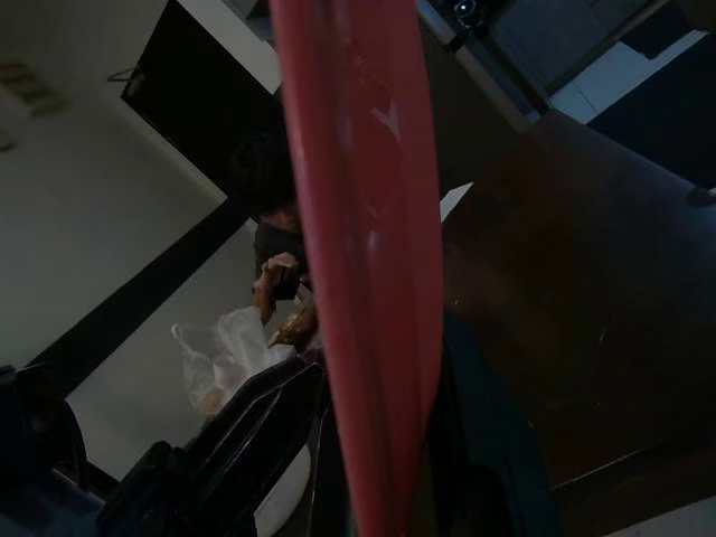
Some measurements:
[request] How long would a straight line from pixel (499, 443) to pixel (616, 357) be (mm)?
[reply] Approximately 272 millimeters
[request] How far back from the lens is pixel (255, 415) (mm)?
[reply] Approximately 147 millimeters
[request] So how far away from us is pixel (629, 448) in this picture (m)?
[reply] Approximately 0.243 meters
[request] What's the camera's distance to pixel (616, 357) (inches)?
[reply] Approximately 11.5 inches
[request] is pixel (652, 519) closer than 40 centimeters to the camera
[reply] Yes
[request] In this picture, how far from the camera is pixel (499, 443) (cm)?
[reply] Approximately 6.5 centimeters
